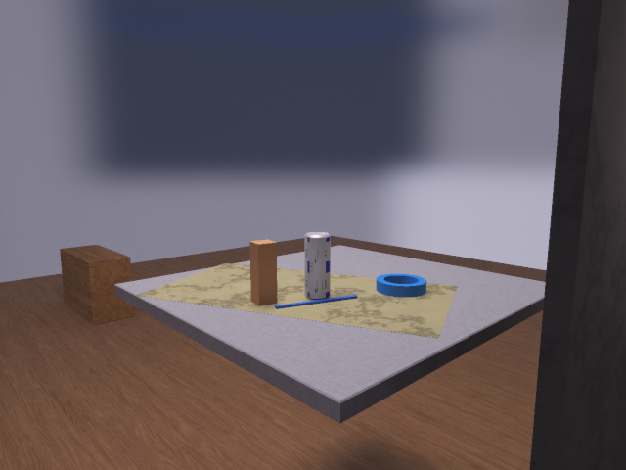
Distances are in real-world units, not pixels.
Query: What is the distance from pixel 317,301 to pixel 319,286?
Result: 3 centimetres
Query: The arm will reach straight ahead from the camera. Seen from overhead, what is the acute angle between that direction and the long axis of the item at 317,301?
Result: 65°
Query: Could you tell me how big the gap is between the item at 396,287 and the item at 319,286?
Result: 11 centimetres
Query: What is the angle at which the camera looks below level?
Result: 9°
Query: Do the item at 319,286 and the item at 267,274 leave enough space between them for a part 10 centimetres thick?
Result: No
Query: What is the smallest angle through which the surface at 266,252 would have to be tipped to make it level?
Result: 90°
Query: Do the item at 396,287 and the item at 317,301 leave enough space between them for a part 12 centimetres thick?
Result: No
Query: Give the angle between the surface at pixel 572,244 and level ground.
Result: 90°
